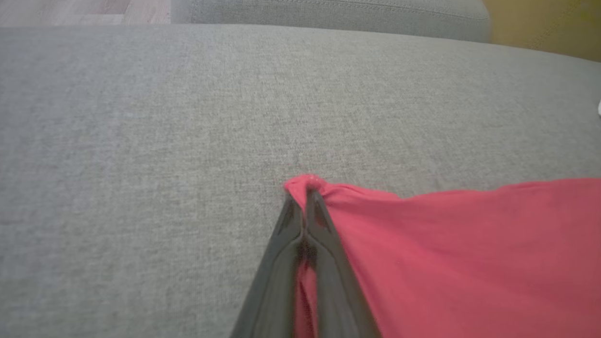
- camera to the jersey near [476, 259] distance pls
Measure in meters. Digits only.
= 0.092
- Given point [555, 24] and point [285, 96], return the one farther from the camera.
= point [555, 24]
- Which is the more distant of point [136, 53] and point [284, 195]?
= point [136, 53]
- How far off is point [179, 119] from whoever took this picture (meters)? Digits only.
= 0.118
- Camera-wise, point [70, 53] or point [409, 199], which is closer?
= point [409, 199]
